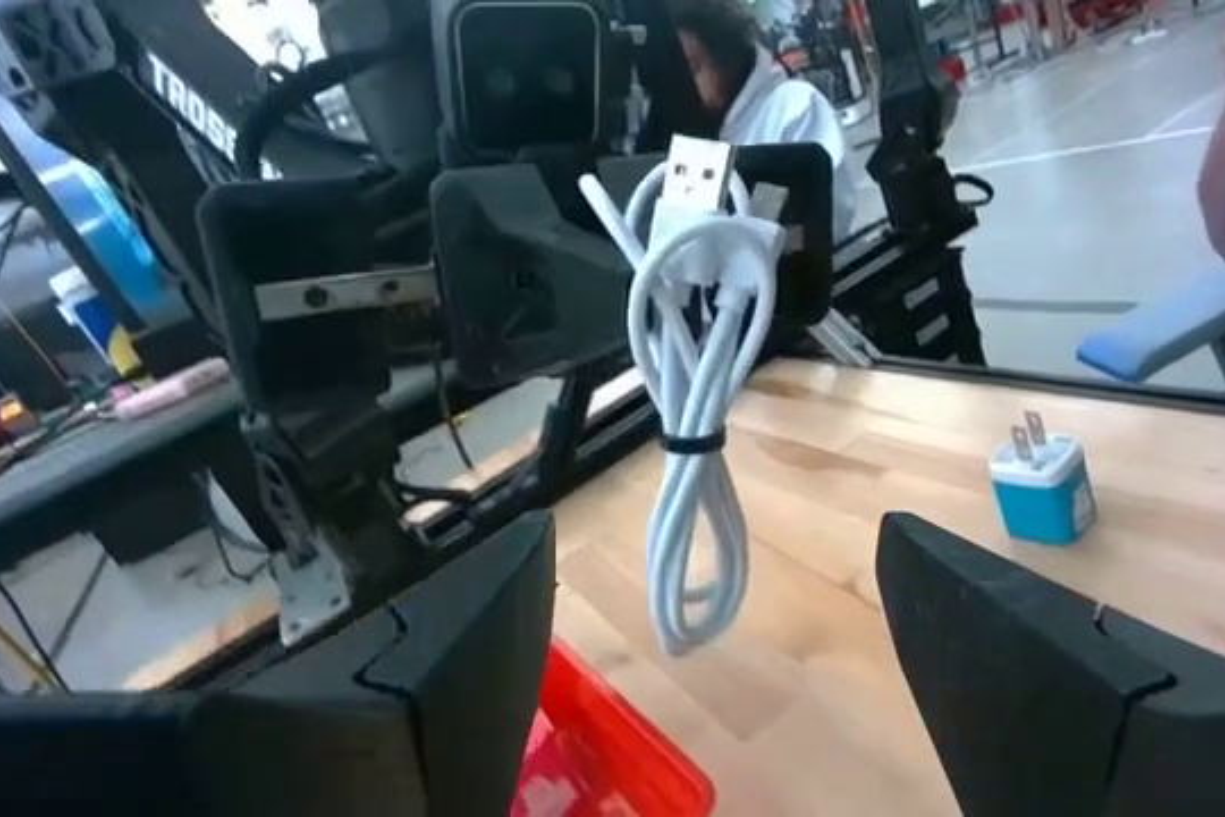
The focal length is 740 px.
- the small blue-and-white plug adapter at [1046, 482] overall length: 0.058 meters
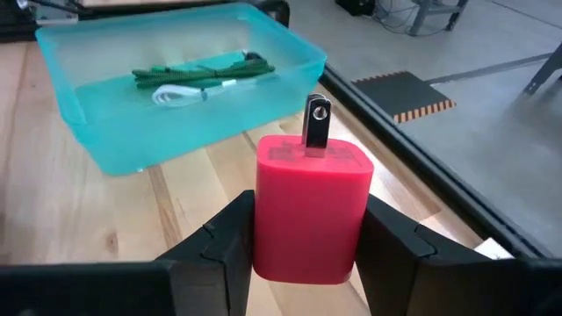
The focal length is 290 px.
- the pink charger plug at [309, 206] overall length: 0.063 meters
